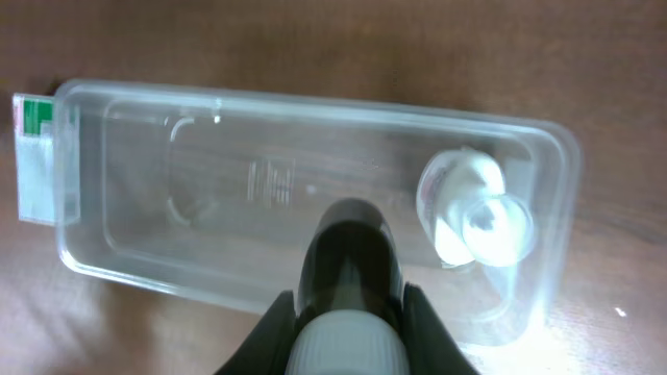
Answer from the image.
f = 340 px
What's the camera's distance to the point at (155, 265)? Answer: 253 millimeters
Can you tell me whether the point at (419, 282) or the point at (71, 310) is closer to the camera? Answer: the point at (419, 282)
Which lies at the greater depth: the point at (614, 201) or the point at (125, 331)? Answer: the point at (125, 331)
